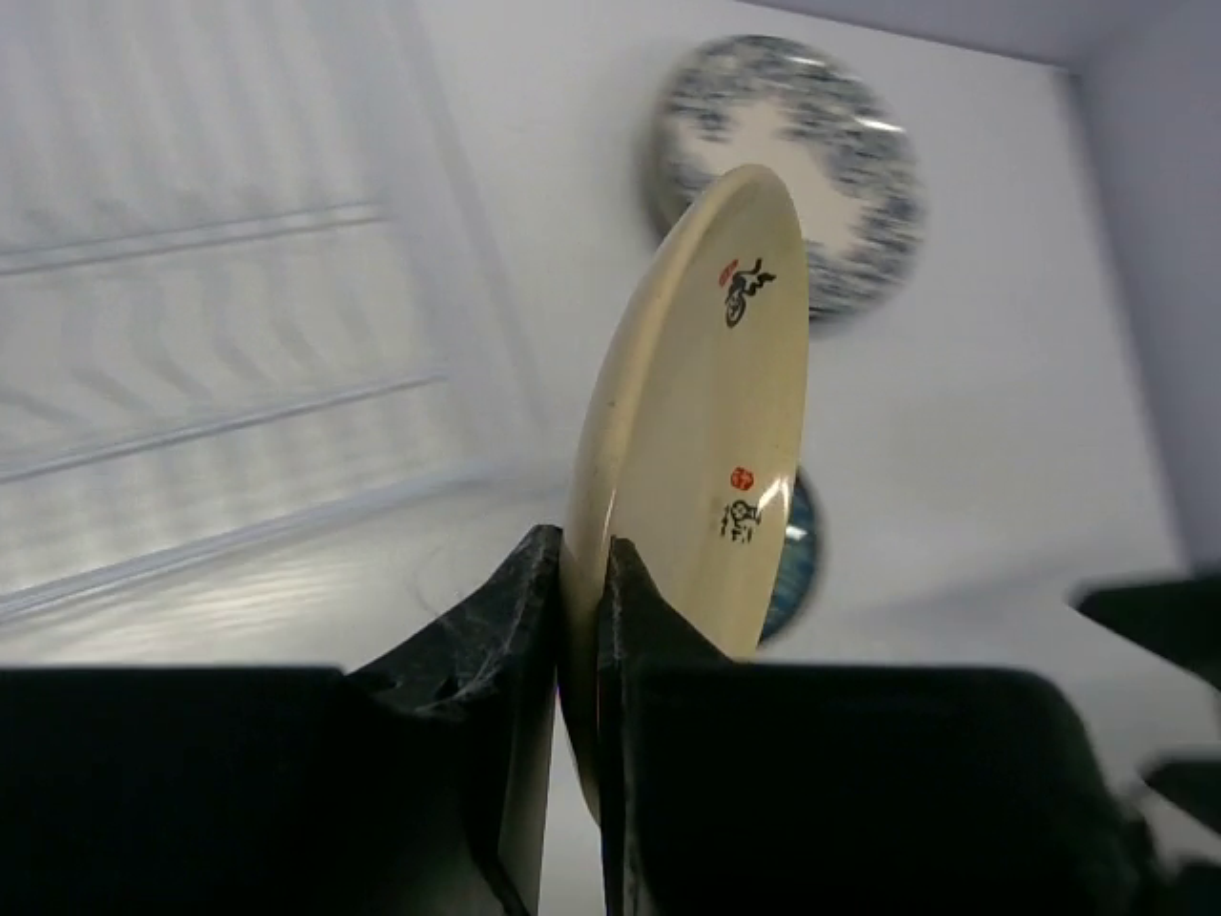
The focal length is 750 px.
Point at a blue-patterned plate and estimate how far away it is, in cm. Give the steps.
Position in the image: (765, 100)
Endpoints: (667, 86), (916, 251)
Span in the image = √((916 - 667)² + (251 - 86)²) = 299 px
True span ≈ 22.1 cm
Depth = focal length × true span / span in the image = 750 × 22.1 / 299 = 55.4 cm
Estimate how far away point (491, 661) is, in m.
0.08
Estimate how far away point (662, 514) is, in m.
0.19
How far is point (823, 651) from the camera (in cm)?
53.5
